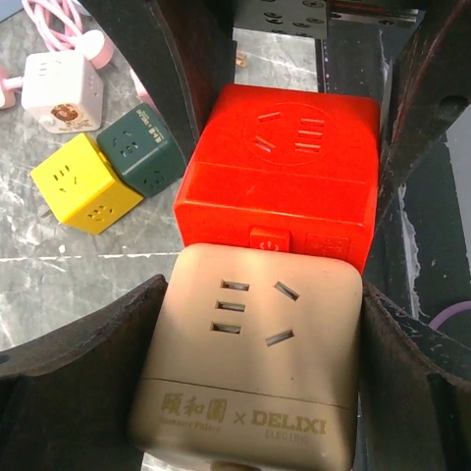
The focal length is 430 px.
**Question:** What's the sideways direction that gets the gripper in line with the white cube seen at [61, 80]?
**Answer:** Left.

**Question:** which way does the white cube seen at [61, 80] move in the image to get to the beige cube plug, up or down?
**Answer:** Down.

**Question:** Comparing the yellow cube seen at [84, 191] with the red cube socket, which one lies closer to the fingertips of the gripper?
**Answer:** The red cube socket.

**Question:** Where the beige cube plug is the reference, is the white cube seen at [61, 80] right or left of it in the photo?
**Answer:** Left.

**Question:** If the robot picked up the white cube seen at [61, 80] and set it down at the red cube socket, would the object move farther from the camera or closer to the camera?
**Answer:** Closer.

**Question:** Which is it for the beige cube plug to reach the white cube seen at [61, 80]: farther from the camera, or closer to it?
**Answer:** Farther.

